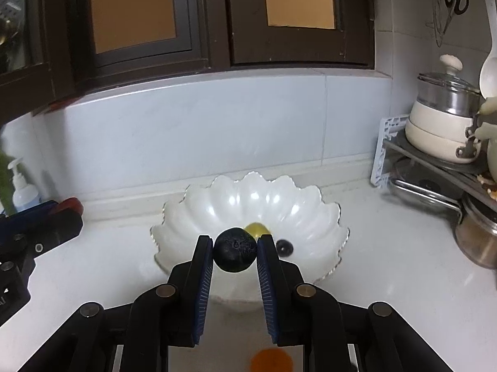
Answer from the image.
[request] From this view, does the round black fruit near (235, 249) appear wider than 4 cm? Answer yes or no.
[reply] no
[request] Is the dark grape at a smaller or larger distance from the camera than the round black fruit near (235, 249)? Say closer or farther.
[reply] farther
